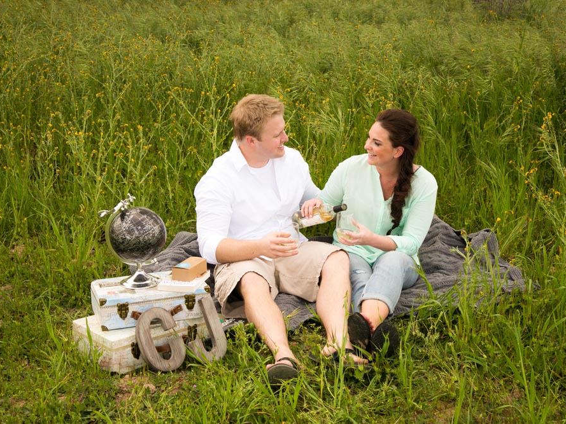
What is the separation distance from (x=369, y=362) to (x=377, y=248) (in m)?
0.78

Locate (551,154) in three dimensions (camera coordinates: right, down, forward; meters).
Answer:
(1.62, -0.35, 3.81)

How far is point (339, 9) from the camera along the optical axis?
34.1 ft

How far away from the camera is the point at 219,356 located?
10.2 feet

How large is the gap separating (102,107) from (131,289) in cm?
300

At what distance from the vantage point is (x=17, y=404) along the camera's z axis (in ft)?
9.15

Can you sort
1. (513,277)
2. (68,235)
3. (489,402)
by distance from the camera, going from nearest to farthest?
(489,402) → (513,277) → (68,235)

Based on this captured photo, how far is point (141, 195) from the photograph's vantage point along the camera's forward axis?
15.0 feet

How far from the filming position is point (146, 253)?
322 cm

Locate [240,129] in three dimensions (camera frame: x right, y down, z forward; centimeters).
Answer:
(-24, -46, 355)

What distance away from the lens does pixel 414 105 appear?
5.63 meters

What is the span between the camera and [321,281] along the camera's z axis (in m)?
3.54

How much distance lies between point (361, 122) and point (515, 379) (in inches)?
113

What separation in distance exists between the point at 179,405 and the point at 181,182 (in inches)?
96.9

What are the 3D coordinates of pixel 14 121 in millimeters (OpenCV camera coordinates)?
(-2261, -766, 5351)

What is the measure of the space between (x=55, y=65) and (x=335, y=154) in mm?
3221

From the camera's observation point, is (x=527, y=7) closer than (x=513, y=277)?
No

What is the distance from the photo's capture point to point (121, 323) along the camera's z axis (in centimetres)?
307

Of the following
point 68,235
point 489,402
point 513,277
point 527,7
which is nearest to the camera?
point 489,402

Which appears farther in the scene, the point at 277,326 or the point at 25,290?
the point at 25,290

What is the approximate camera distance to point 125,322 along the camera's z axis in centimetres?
308

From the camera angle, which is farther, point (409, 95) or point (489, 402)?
point (409, 95)

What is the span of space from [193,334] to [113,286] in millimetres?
471
